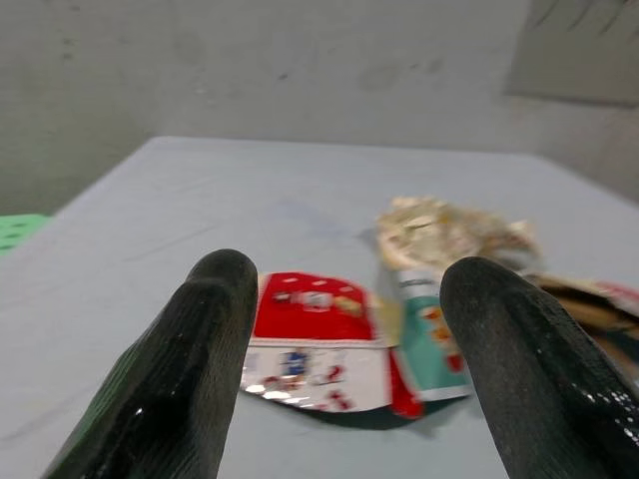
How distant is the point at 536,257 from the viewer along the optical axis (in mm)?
374

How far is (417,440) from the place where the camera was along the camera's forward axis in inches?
8.15

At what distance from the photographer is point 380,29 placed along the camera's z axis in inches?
32.15

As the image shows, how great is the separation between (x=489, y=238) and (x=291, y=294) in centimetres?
19.1

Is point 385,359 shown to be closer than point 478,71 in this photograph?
Yes

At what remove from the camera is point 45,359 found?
0.237 m

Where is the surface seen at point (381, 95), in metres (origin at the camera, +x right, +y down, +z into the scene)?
(0.122, -0.299, 0.846)

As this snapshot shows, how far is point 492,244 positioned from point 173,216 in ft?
1.052

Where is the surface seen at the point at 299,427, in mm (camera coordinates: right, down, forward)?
(-13, 97, 208)

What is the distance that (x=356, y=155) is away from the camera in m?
0.823

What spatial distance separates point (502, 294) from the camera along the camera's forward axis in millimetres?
79

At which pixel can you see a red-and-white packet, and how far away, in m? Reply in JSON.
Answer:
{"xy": [312, 338], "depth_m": 0.240}

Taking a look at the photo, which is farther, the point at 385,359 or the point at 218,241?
the point at 218,241

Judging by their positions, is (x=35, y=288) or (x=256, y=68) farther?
(x=256, y=68)

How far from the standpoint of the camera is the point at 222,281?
0.081 metres

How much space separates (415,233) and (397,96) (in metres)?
0.555

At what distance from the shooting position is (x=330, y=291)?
28.1 centimetres

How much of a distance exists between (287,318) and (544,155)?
85.4cm
